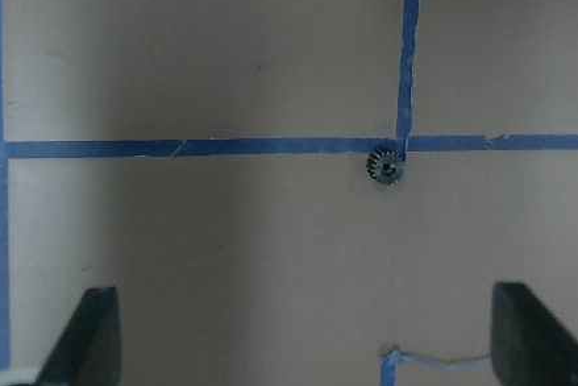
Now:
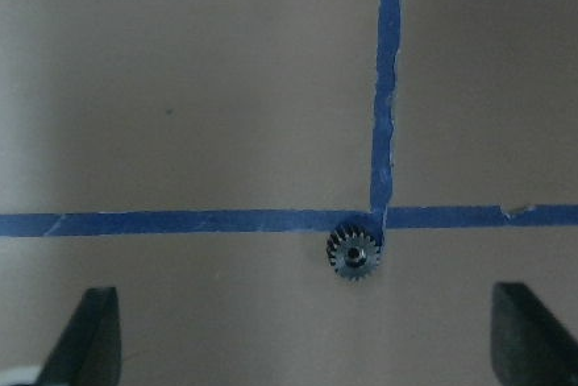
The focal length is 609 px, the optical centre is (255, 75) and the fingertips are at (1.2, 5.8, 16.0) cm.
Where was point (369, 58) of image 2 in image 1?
[396, 31]
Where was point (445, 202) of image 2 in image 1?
[448, 132]
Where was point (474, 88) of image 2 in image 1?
[468, 53]
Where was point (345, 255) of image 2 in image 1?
[381, 168]
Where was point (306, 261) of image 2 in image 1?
[352, 174]
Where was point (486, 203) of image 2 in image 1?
[475, 133]
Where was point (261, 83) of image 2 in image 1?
[321, 47]
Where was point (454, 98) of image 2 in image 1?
[455, 59]
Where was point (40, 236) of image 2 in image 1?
[167, 156]
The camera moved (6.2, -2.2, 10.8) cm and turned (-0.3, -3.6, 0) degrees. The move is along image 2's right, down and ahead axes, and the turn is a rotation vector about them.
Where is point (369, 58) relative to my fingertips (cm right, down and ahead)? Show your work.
Match in image 1: (396, 31)
Lens distortion: small
Without the rotation = (396, 31) rotated by (0.3, 3.6, 0) degrees = (437, 27)
Parallax in x = 437 - 369 = 68 px
Pixels from centre = 437 - 255 = 182 px
Depth = (focal length * move right - pixels from centre * move ahead) / parallax = (609 * 6.2 - 182 * 10.8) / 68 = (3775.8 - 1965.6) / 68 = 1810.2 / 68 = 26.6 cm
Right of the camera = (x - centre x) * depth / focal length = (369 - 255) * 26.6 / 609 = 5.0 cm
Down from the camera = (y - centre y) * depth / focal length = (58 - 75) * 26.6 / 609 = -0.7 cm
Offset = (right, down, depth) - fingertips = (5.0, -0.7, 26.6) - (1.2, 5.8, 16.0) = (3.8, -6.5, 10.6) cm
Between the fingers? no
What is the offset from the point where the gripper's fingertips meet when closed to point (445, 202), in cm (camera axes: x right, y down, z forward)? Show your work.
Match in image 1: (448, 132)
Lens distortion: small
Without the rotation = (448, 132) rotated by (0.3, 3.6, 0) degrees = (491, 130)
Parallax in y = 130 - 202 = -72 px
Pixels from centre = 130 - 75 = 55 px
Depth = (focal length * move down - pixels from centre * move ahead) / parallax = (609 * (-2.2) - 55 * 10.8) / (-72) = (-1339.8 - 594) / (-72) = -1933.8 / (-72) = 26.9 cm
Right of the camera = (x - centre x) * depth / focal length = (445 - 255) * 26.9 / 609 = 8.4 cm
Down from the camera = (y - centre y) * depth / focal length = (202 - 75) * 26.9 / 609 = 5.6 cm
Offset = (right, down, depth) - fingertips = (8.4, 5.6, 26.9) - (1.2, 5.8, 16.0) = (7.2, -0.2, 10.9) cm
Between the fingers? no
